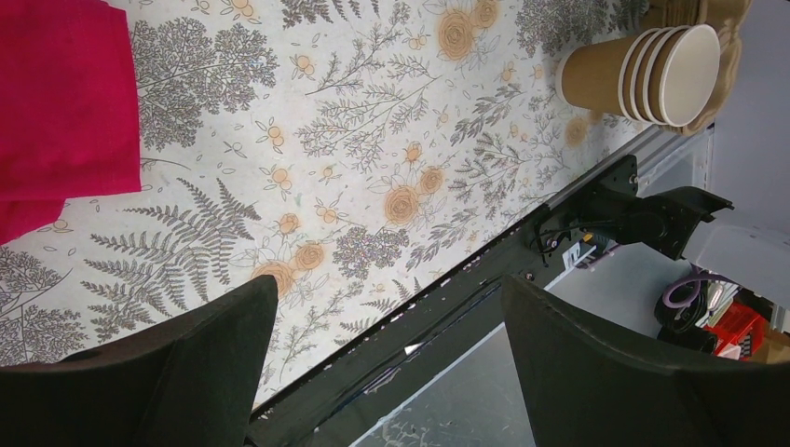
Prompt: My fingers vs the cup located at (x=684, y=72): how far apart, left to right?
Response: Right: 26.3cm.

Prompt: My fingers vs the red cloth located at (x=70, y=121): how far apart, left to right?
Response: Left: 20.8cm.

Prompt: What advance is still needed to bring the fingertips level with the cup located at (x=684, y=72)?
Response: 25.9cm.

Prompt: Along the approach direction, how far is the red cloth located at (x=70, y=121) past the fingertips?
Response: 13.4cm.

